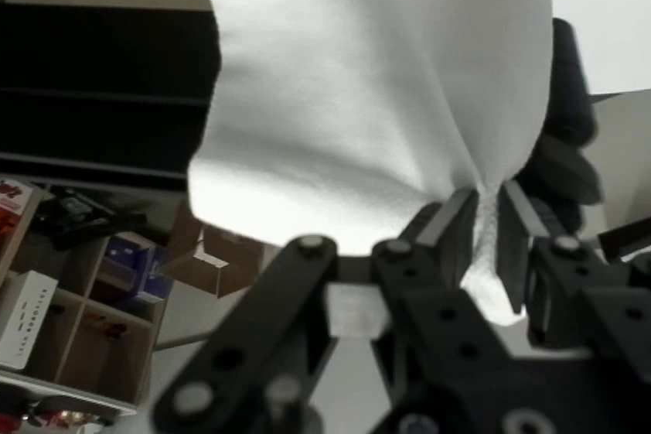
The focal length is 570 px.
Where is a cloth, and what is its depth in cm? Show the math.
Pixel: (363, 32)
Edge pixels: (212, 100), (547, 100)
Size in the image = 547 - 212 = 335 px
Physical size ≈ 10.5 cm
Distance = focal length · physical size / size in the image = 570 · 10.5 / 335 = 17.9 cm
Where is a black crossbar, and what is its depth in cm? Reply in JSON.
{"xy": [86, 63], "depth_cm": 22.2}
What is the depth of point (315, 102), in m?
0.173
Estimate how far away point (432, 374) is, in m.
0.086
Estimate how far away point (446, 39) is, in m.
0.180
